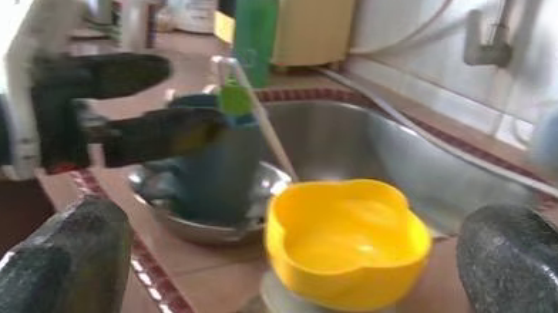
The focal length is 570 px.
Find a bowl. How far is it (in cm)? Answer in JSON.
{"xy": [346, 242], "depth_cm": 42.6}
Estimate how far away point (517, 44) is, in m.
0.76
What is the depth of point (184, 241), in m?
0.46
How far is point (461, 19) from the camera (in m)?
0.82
